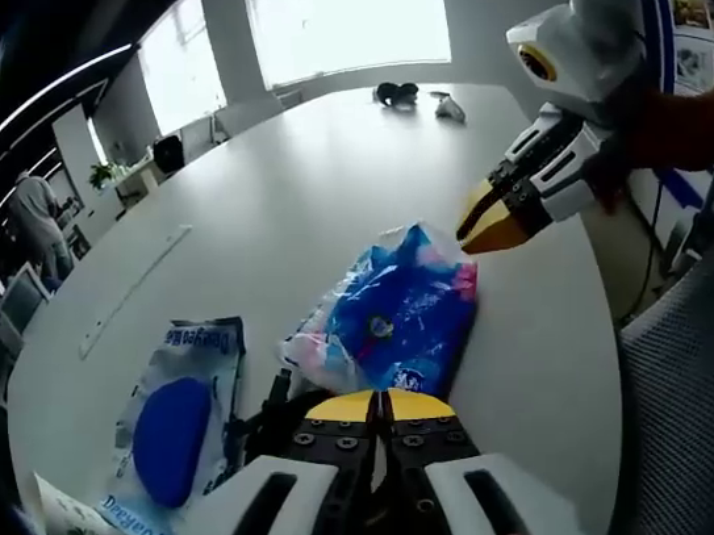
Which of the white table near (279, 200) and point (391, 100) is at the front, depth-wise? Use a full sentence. The white table near (279, 200) and point (391, 100) differ in depth, and the closer of them is the white table near (279, 200).
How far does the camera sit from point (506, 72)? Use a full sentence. Looking through the camera, point (506, 72) is about 139.7 centimeters away.
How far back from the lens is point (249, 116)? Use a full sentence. Along the camera's viewing axis, point (249, 116) is 128.8 centimeters out.
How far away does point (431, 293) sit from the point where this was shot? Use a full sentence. Point (431, 293) is at a depth of 18.2 centimeters.
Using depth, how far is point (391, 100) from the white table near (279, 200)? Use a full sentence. From point (391, 100) to the white table near (279, 200) it is 66.9 centimeters.
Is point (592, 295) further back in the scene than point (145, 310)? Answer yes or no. No.
